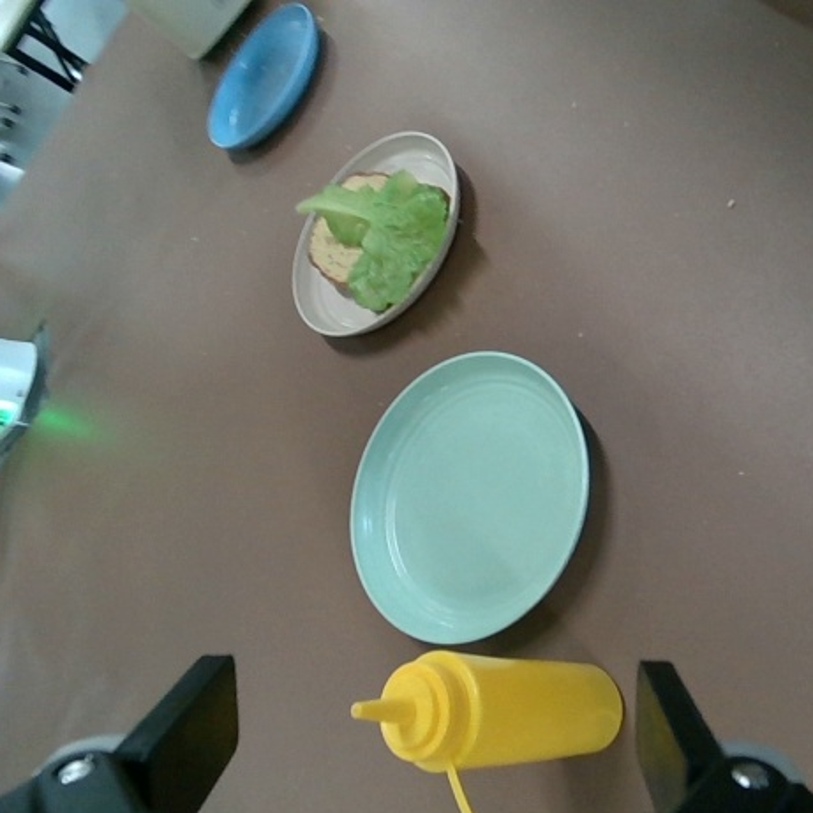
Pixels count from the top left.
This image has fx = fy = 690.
- measured fingertip distance to the bottle at pixel column 454, row 713 (inches): 4.7
- end effector approach distance the mint-green plate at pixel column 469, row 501 (inches): 12.1
